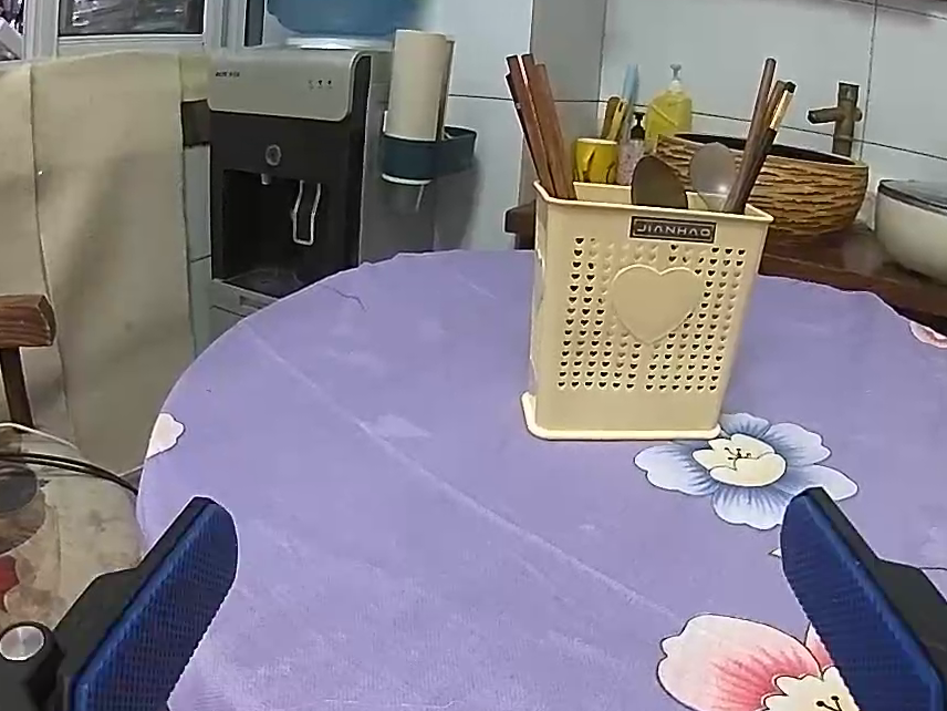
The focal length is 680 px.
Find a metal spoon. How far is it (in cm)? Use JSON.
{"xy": [711, 165], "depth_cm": 44.1}
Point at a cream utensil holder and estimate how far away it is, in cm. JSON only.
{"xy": [637, 295], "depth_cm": 39.9}
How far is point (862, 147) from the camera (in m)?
1.262
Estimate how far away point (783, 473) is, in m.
0.402
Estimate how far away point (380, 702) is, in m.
0.225
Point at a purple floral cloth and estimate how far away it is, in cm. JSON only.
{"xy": [509, 700], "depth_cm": 23.2}
